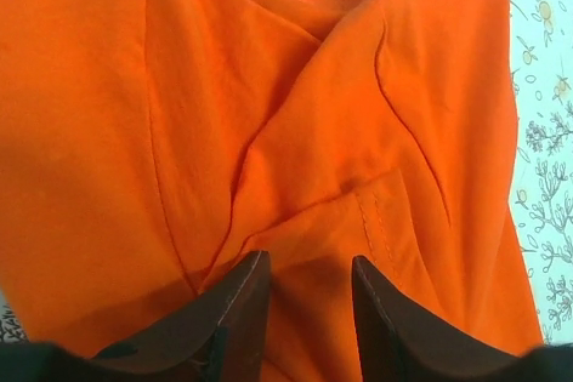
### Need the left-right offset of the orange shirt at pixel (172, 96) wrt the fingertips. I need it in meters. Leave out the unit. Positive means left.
+0.037

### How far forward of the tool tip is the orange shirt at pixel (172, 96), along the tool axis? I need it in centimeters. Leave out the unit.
2.6

